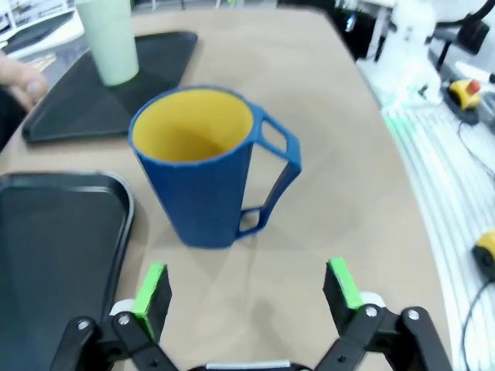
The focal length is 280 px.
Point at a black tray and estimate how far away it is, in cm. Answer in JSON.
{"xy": [66, 223], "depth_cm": 24.5}
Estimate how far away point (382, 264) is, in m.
0.226
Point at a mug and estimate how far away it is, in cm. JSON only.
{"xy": [193, 135], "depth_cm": 21.2}
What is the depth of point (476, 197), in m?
0.446
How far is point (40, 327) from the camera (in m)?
0.177
